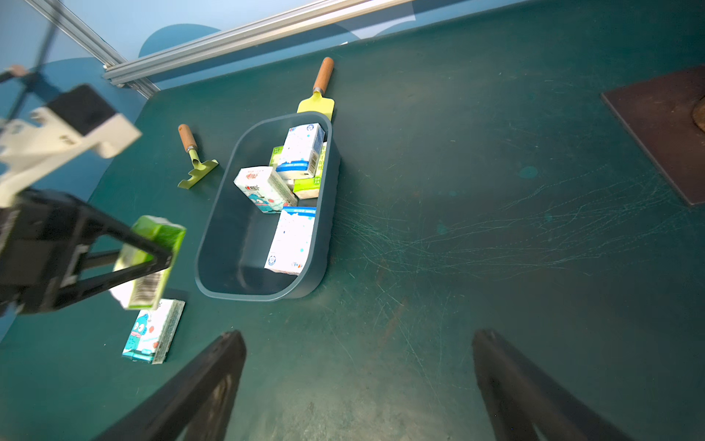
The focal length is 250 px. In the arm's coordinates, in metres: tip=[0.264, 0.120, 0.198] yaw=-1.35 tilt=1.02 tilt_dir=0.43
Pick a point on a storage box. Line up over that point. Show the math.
Storage box: pixel (328, 229)
Where the gripper would land: (411, 357)
Error right in the image ≈ -0.090 m
Error up in the image ≈ 0.135 m
Image right, in the arm's axes = (cos(yaw), sin(yaw)) = (cos(-1.35), sin(-1.35)) = (0.219, -0.976)
Image up, in the arm's axes = (-sin(yaw), cos(yaw)) = (0.976, 0.219)
Move = error right · image right + error up · image up = -0.090 · (0.219, -0.976) + 0.135 · (0.976, 0.219) = (0.112, 0.117) m
Target = tip + move = (0.264, 0.120) + (0.112, 0.117) = (0.376, 0.237) m
Length of the move = √(0.112² + 0.117²) = 0.162 m
Already lined up (within 0.02 m)? 0.162 ≥ 0.02, so no
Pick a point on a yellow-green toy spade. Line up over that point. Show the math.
Yellow-green toy spade: pixel (317, 103)
Where the gripper would land: (411, 357)
Error right in the image ≈ -0.126 m
Error up in the image ≈ 0.374 m
Image right, in the arm's axes = (cos(yaw), sin(yaw)) = (cos(-1.35), sin(-1.35)) = (0.219, -0.976)
Image up, in the arm's axes = (-sin(yaw), cos(yaw)) = (0.976, 0.219)
Move = error right · image right + error up · image up = -0.126 · (0.219, -0.976) + 0.374 · (0.976, 0.219) = (0.337, 0.205) m
Target = tip + move = (0.264, 0.120) + (0.337, 0.205) = (0.601, 0.325) m
Length of the move = √(0.337² + 0.205²) = 0.394 m
Already lined up (within 0.02 m)? 0.394 ≥ 0.02, so no
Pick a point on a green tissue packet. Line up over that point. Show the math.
Green tissue packet: pixel (156, 233)
Where the gripper would land: (411, 357)
Error right in the image ≈ -0.200 m
Error up in the image ≈ 0.087 m
Image right, in the arm's axes = (cos(yaw), sin(yaw)) = (cos(-1.35), sin(-1.35)) = (0.219, -0.976)
Image up, in the arm's axes = (-sin(yaw), cos(yaw)) = (0.976, 0.219)
Move = error right · image right + error up · image up = -0.200 · (0.219, -0.976) + 0.087 · (0.976, 0.219) = (0.041, 0.214) m
Target = tip + move = (0.264, 0.120) + (0.041, 0.214) = (0.305, 0.334) m
Length of the move = √(0.041² + 0.214²) = 0.218 m
Already lined up (within 0.02 m)? 0.218 ≥ 0.02, so no
